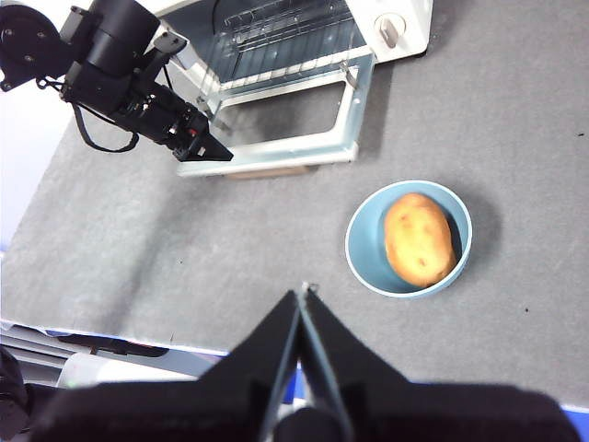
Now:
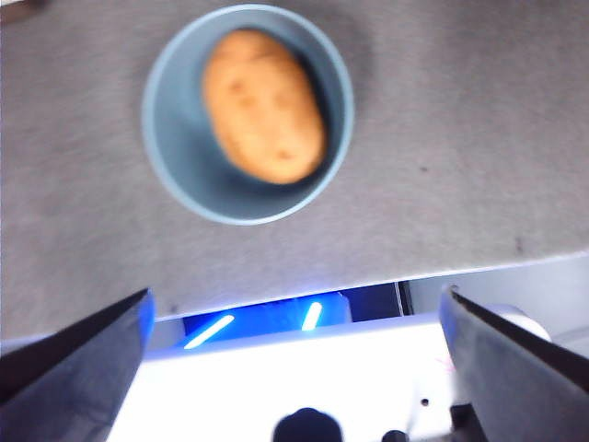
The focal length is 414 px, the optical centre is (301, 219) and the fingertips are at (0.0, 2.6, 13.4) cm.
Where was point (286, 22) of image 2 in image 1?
[443, 194]
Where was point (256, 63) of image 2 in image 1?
[418, 208]
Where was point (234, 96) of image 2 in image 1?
[400, 221]
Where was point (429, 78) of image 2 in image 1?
[539, 249]
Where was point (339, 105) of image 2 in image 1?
[465, 245]
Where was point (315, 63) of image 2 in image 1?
[457, 221]
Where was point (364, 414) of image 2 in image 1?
out of view
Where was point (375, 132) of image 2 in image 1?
[493, 276]
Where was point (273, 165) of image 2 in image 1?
[413, 266]
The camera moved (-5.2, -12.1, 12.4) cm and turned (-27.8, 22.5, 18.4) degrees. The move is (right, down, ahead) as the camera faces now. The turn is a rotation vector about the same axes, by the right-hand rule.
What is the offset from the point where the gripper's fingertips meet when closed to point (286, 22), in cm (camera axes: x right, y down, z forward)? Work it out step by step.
In image 1: (443, 194)
Lens distortion: small
Without the rotation = (443, 194) rotated by (27.8, -22.5, -18.4) degrees = (232, -49)
Shift in y = -49 − 22 = -71 px
Pixels from centre = -49 − 219 = -268 px
Depth = (focal length × move down − pixels from centre × move ahead) / shift = (414 × (-12.1) − (-268) × 12.4) / (-71) = (-5009.4 − (-3323.2)) / (-71) = -1686.2 / (-71) = 23.7 cm
Right of the camera = (x − centre x) × depth / focal length = (286 − 301) × 23.7 / 414 = -0.9 cm
Down from the camera = (y − centre y) × depth / focal length = (22 − 219) × 23.7 / 414 = -11.3 cm
From the fingertips = (right, down, depth) − fingertips = (-0.9, -11.3, 23.7) − (0.0, 2.6, 13.4) = (-0.9, -13.9, 10.3) cm
Would closing now pinch that exact spot? no
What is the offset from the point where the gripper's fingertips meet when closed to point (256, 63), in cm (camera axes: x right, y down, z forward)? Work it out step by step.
In image 1: (418, 208)
Lens distortion: small
Without the rotation = (418, 208) rotated by (27.8, -22.5, -18.4) degrees = (210, -24)
Shift in y = -24 − 63 = -87 px
Pixels from centre = -24 − 219 = -243 px
Depth = (focal length × move down − pixels from centre × move ahead) / shift = (414 × (-12.1) − (-243) × 12.4) / (-87) = (-5009.4 − (-3013.2)) / (-87) = -1996.2 / (-87) = 22.9 cm
Right of the camera = (x − centre x) × depth / focal length = (256 − 301) × 22.9 / 414 = -2.5 cm
Down from the camera = (y − centre y) × depth / focal length = (63 − 219) × 22.9 / 414 = -8.6 cm
From the fingertips = (right, down, depth) − fingertips = (-2.5, -8.6, 22.9) − (0.0, 2.6, 13.4) = (-2.5, -11.2, 9.5) cm
Would closing now pinch that exact spot? no
